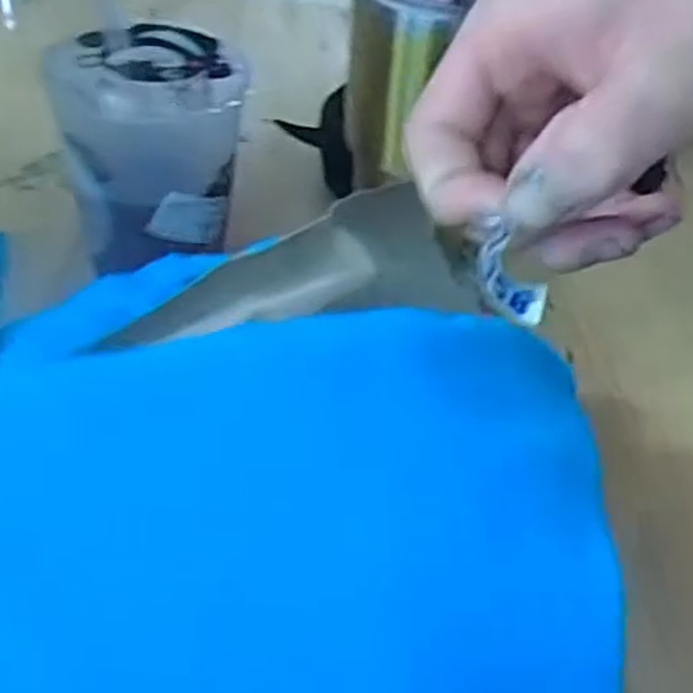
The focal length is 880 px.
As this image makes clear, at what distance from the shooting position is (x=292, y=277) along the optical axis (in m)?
0.324

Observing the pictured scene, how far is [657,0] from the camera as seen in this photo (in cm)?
21.6

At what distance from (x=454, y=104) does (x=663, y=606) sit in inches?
11.22

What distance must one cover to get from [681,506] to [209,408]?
31.9cm

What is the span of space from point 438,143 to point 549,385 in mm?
92

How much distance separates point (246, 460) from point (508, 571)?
2.99 inches

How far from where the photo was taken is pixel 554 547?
9.65 inches

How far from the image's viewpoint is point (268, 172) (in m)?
0.718

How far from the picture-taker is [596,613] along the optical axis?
0.233 metres

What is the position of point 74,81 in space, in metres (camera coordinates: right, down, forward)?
(-0.143, -0.139, 0.458)

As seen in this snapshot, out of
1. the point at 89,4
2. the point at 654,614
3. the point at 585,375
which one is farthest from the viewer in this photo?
the point at 89,4

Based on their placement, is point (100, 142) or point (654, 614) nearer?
point (654, 614)

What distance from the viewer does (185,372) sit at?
0.242 meters

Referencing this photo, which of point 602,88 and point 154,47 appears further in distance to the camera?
point 154,47

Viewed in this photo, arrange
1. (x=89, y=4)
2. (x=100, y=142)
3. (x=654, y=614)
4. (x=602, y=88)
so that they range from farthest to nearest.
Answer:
(x=89, y=4) → (x=100, y=142) → (x=654, y=614) → (x=602, y=88)

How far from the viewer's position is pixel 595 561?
24.5 cm

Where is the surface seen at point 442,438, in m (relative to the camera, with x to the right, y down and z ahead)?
(0.028, 0.027, 0.257)

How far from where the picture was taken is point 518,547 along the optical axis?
24.3 cm

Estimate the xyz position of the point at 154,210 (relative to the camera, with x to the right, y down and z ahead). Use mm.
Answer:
(-106, -76, 487)

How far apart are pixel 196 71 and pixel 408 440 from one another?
0.998ft

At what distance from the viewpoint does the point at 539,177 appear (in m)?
0.221

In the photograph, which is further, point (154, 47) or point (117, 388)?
point (154, 47)
